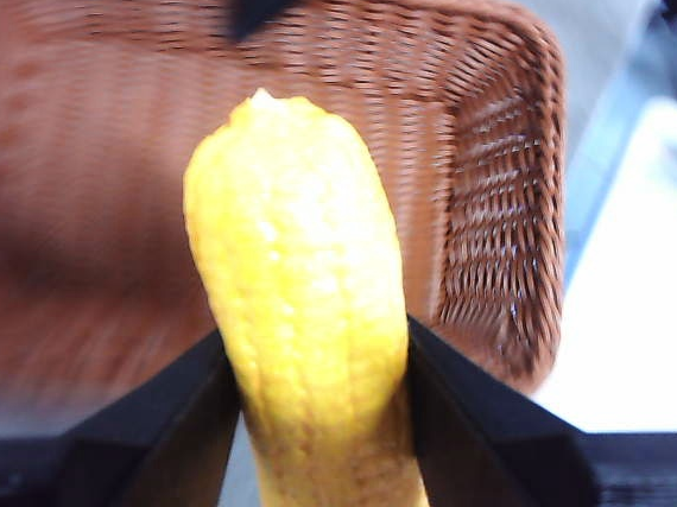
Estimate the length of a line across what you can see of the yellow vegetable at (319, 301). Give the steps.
Actual size ≈ 3.6 cm
Edges: (218, 321), (402, 286)
Size in the image = √((402 − 218)² + (321 − 286)²) = 187 px
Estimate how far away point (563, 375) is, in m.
0.344
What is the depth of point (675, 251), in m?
0.398
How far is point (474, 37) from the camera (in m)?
0.295
